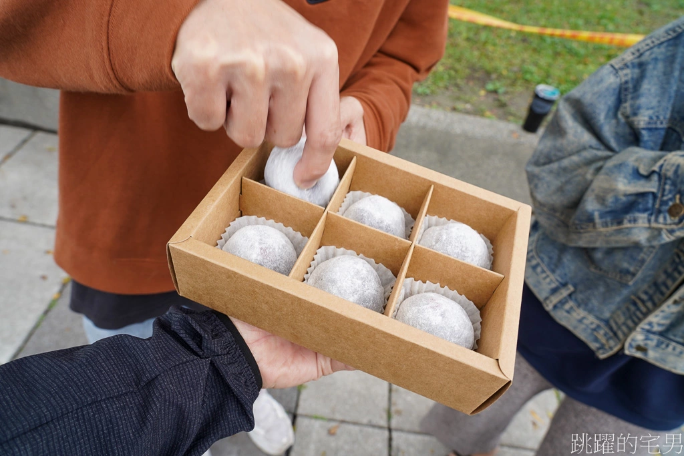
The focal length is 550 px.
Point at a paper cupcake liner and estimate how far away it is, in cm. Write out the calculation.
Pixel: (339, 252)
Edge pixels: (315, 254), (395, 281)
Span in the image = √((395 - 315)² + (281 - 254)²) = 84 px
True span ≈ 5.4 cm
Depth = focal length × true span / span in the image = 550 × 5.4 / 84 = 35.4 cm
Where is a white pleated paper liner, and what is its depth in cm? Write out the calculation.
Pixel: (264, 221)
Edge pixels: (228, 226), (308, 238)
Span in the image = √((308 - 228)² + (238 - 226)²) = 81 px
True span ≈ 5.2 cm
Depth = focal length × true span / span in the image = 550 × 5.2 / 81 = 35.3 cm
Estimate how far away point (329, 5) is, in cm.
35.4
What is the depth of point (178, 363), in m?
0.296
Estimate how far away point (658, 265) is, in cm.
40.6
